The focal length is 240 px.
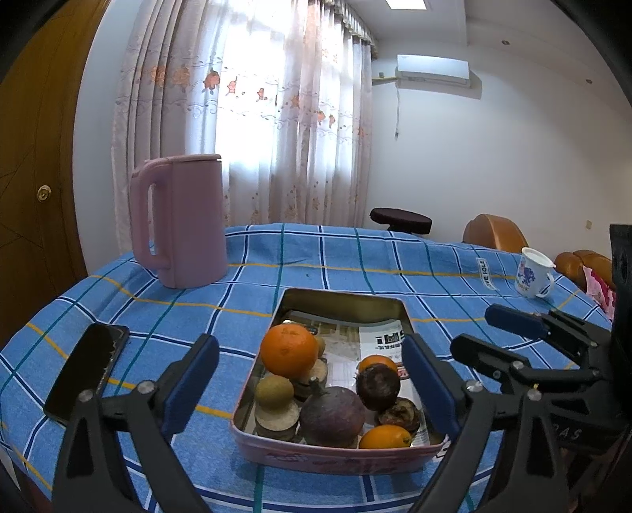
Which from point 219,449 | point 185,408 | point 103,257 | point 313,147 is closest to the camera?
point 185,408

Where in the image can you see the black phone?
(85, 371)

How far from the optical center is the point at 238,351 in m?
0.247

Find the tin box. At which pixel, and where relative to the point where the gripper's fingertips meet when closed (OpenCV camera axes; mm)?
(344,300), offset (43, 3, 164)

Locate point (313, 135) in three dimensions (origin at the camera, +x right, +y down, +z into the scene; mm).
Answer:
(26, -947, 1513)

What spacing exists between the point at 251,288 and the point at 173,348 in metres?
0.165

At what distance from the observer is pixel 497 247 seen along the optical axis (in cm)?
110.3

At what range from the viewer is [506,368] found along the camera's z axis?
0.291 feet

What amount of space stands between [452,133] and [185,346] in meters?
2.775

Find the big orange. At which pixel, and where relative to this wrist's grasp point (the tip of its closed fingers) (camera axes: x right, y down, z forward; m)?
(289, 349), offset (-0.014, 0.025, 0.042)

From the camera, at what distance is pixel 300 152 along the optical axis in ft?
4.772

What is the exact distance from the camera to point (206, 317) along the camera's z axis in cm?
28.9

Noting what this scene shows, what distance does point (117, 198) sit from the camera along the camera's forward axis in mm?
622

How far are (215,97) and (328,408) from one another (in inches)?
46.22

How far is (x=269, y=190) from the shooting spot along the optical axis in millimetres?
1376

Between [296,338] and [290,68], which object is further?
[290,68]

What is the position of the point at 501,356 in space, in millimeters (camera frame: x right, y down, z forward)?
(107, 48, 96)

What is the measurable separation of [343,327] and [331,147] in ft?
6.169

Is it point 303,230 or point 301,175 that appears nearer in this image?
point 303,230

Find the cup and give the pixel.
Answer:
[533, 273]

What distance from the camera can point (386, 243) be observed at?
1.608 ft

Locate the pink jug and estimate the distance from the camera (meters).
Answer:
[182, 219], 0.325 meters
